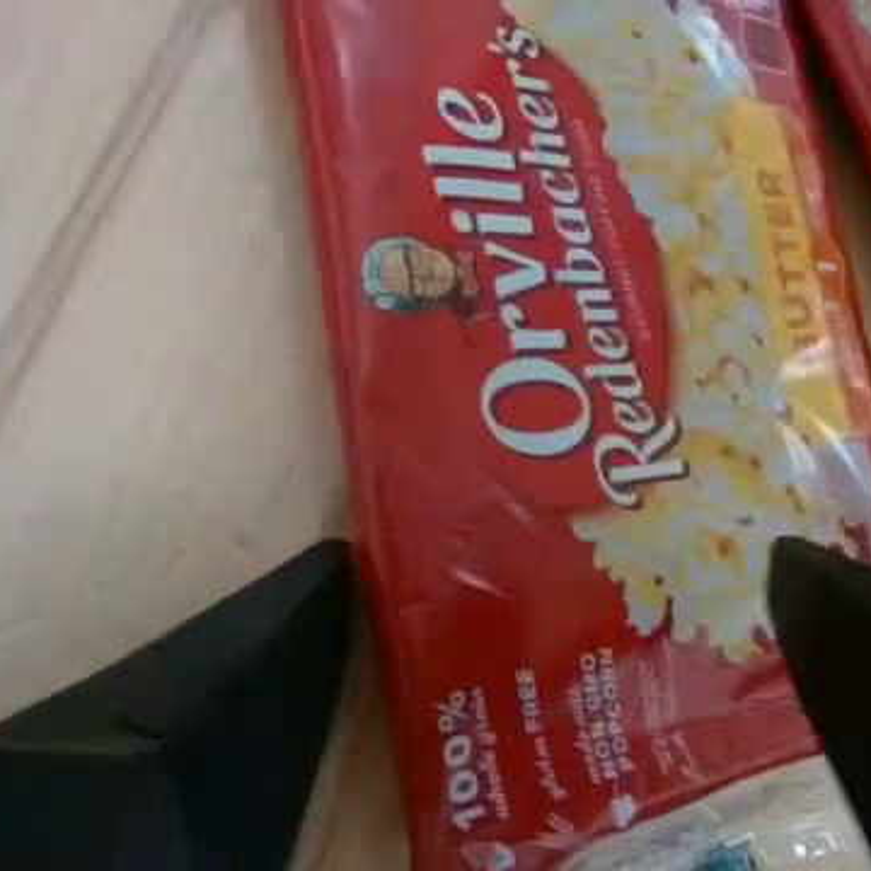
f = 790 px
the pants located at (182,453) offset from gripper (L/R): Not visible
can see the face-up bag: Yes
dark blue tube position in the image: Dark blue tube not visible
